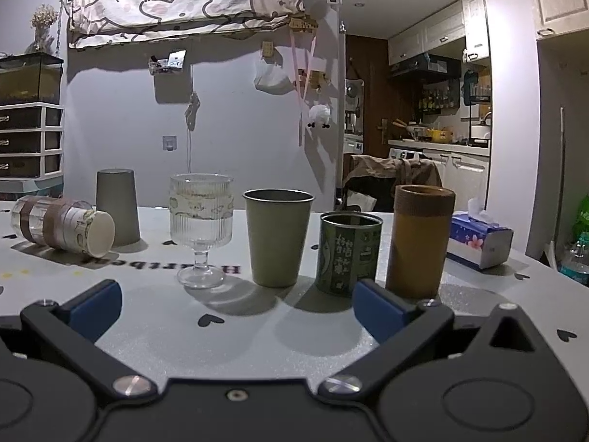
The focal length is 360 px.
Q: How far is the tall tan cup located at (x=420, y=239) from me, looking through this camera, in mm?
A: About 355 mm
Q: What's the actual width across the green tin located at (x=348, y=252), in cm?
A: About 7.0 cm
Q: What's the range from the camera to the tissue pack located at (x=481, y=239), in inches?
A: About 16.5 in
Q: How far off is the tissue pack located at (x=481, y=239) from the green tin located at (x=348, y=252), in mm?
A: About 223 mm
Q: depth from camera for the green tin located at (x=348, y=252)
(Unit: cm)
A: About 37.2 cm
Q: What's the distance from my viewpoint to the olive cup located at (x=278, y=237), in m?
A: About 0.396 m
